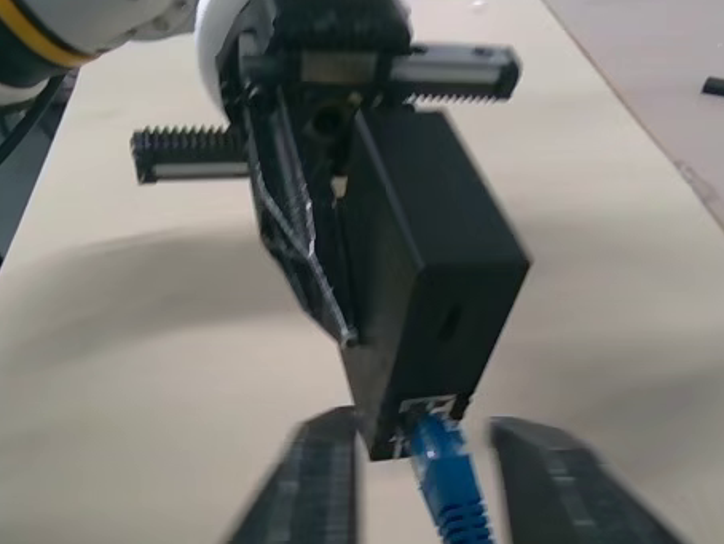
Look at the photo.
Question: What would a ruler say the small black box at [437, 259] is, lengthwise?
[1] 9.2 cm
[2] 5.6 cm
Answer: 2

